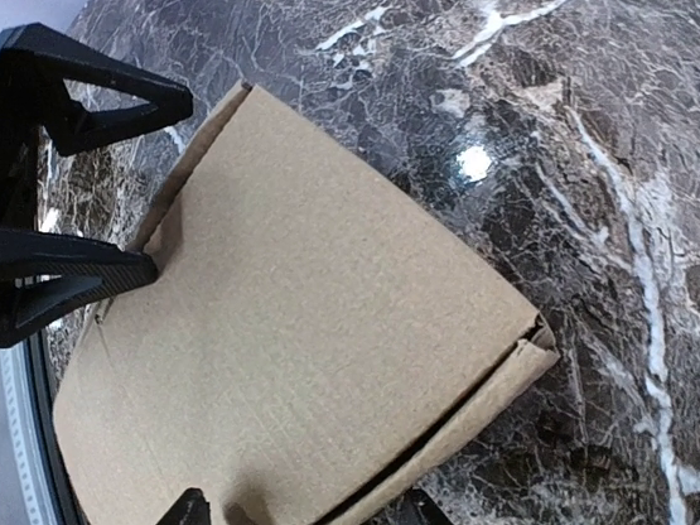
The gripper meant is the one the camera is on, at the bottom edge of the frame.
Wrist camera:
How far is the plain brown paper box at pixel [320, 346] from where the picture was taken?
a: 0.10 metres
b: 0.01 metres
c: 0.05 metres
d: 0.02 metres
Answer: a: 0.10 metres
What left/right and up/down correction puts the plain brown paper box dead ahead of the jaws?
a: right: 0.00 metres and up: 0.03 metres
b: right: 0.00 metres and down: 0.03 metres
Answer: a: right: 0.00 metres and up: 0.03 metres
